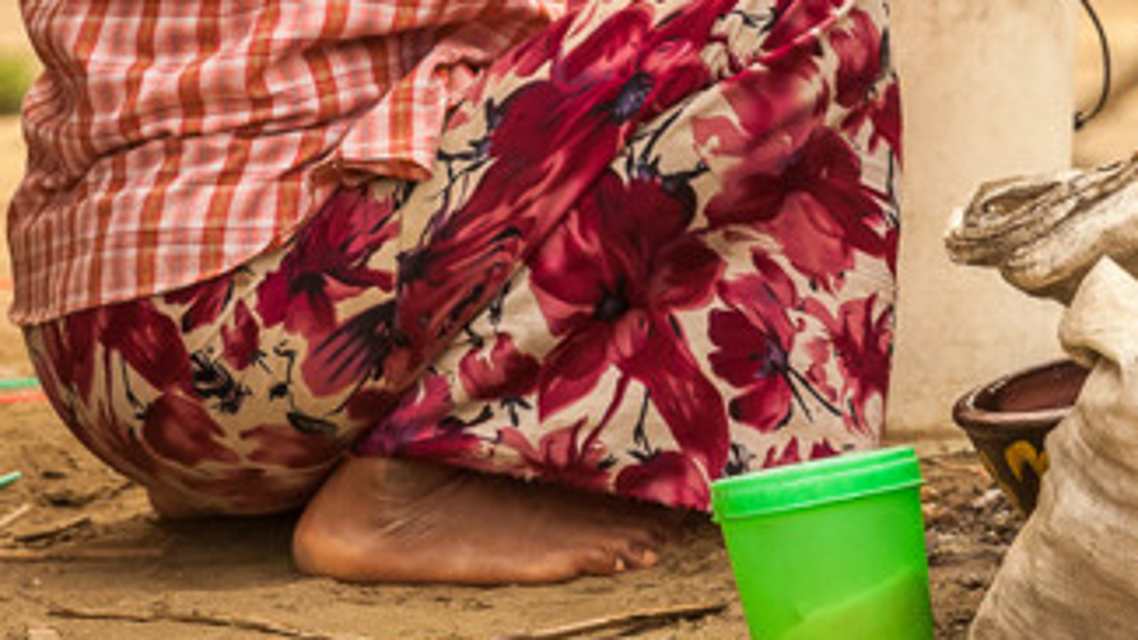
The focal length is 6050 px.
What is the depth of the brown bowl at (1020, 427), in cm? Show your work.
Opposite edges: (1075, 359), (1015, 511)
Actual size ~ 15.2 cm
Size in the image = sqrt((1075 - 1015)**2 + (511 - 359)**2) = 163 px
Distance from the camera = focal length * actual size / size in the image = 6050 * 15.2 / 163 = 564.2 cm
